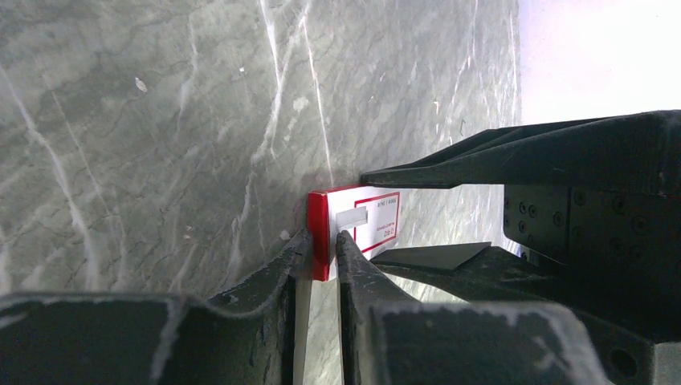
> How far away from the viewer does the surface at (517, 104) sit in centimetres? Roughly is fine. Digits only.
47
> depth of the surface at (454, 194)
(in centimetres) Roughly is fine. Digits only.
30
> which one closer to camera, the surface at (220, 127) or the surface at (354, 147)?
surface at (220, 127)
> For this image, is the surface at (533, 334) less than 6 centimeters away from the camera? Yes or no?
Yes.
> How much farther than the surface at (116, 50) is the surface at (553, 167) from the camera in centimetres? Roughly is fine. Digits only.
3
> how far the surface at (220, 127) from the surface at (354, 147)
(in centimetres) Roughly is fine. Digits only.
8
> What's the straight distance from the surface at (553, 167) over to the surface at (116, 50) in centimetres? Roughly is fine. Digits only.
14
